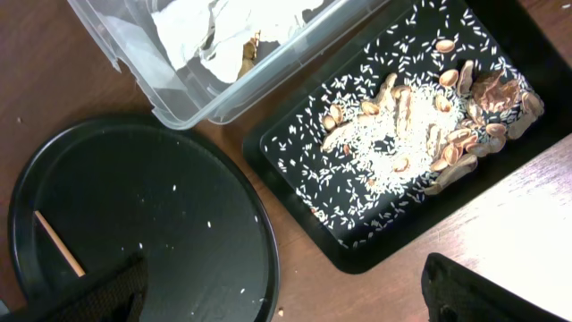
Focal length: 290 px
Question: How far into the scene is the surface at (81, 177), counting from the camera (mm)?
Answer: 367 mm

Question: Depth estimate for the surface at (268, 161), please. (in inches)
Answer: 12.9 in

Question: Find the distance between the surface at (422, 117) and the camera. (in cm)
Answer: 29.7 cm

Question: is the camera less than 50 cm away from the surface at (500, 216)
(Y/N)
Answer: Y

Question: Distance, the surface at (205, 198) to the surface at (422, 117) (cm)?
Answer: 25.7 cm

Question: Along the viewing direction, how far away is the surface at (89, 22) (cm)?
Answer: 23.1 cm

